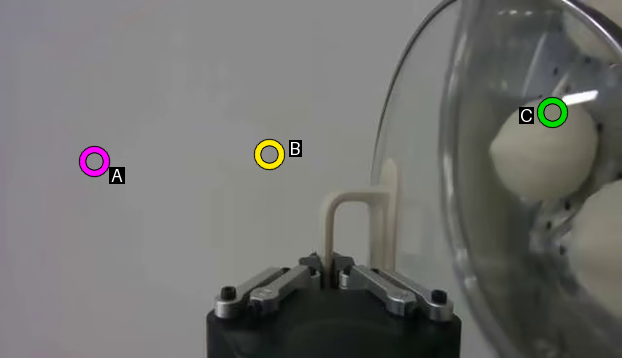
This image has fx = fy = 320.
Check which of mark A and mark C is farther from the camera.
Mark A
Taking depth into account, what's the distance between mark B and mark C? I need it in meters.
Approximately 0.35 m
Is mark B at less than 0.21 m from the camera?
No
